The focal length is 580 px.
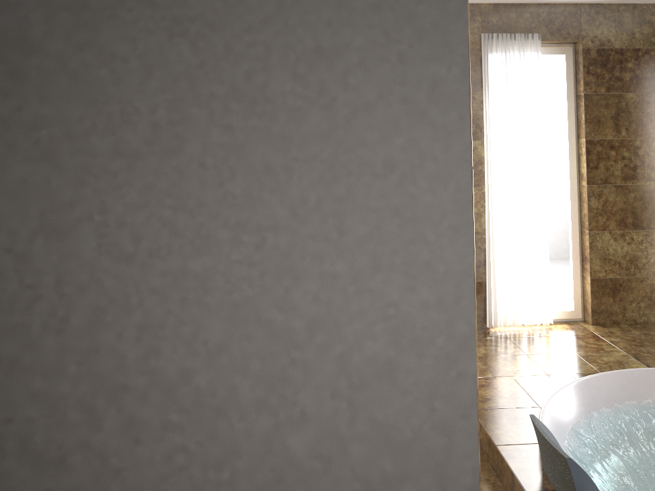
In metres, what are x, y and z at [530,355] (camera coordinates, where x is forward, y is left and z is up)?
(4.13, -1.35, -0.71)

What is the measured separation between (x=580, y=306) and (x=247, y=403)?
4662 mm

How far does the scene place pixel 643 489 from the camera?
2.53 meters

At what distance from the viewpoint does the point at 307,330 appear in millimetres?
609

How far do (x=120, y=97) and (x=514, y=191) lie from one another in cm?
423

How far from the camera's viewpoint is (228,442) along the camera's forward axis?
0.63 m

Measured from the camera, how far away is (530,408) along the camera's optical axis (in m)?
3.11

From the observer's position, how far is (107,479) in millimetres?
624

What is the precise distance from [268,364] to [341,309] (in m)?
0.09

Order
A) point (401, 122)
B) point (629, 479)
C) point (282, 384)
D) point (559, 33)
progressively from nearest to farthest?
point (401, 122) → point (282, 384) → point (629, 479) → point (559, 33)

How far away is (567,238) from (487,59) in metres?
3.68

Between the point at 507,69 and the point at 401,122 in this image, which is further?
the point at 507,69

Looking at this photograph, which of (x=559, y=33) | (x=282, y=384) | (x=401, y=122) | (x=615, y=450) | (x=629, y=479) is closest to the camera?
(x=401, y=122)

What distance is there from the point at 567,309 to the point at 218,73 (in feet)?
17.0

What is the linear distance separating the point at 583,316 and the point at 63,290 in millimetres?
4829

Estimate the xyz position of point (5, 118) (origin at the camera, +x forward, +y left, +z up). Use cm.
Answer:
(56, 31, 12)

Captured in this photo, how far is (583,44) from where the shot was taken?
4315 millimetres

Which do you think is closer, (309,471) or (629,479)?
(309,471)

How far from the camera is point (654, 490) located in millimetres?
2518

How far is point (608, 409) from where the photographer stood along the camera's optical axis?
320 centimetres

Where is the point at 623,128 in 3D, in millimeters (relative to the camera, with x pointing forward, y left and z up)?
(4449, -2321, 900)

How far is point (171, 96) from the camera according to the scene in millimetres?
561
